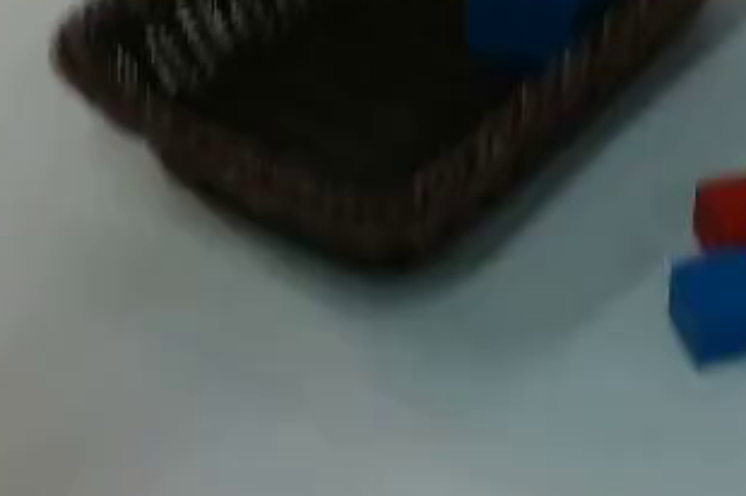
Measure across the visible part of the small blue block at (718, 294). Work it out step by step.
Physical size ≈ 3.8 cm
Edge pixels: (709, 253), (732, 356)
Size in the image = √((732 − 709)² + (356 − 253)²) = 106 px
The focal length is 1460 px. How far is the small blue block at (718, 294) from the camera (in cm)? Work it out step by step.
Distance from the camera = focal length × physical size ÷ size in the image = 1460 × 3.8 ÷ 106 = 52.3 cm
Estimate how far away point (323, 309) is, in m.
0.56
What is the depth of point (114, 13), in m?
0.60
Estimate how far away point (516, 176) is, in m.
0.58
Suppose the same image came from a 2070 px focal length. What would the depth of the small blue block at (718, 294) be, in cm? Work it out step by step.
Distance from the camera = focal length × physical size ÷ size in the image = 2070 × 3.8 ÷ 106 = 74.2 cm
